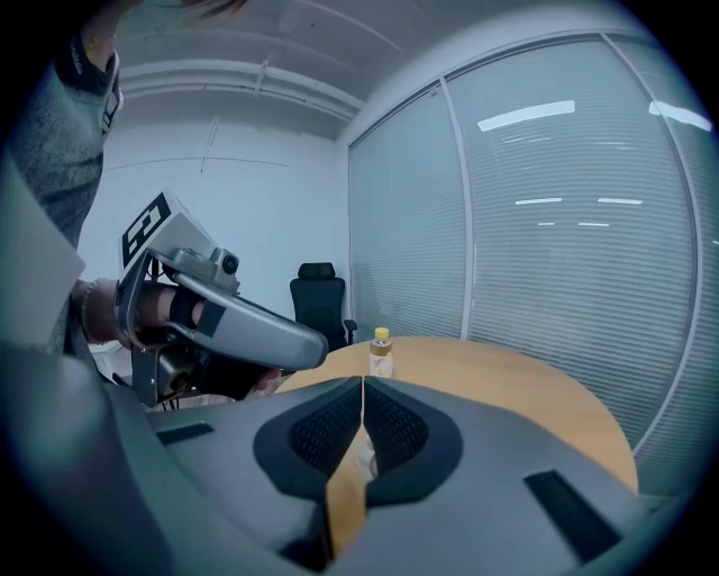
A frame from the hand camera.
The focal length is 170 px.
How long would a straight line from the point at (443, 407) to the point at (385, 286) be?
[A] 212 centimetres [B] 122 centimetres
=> [B]
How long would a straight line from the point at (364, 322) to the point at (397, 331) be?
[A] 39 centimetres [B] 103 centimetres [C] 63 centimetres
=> [A]
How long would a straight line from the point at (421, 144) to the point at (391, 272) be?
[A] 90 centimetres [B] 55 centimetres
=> [A]
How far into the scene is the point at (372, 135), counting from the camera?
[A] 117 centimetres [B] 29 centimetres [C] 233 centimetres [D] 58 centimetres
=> [A]
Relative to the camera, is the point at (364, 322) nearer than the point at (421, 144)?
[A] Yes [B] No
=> [B]
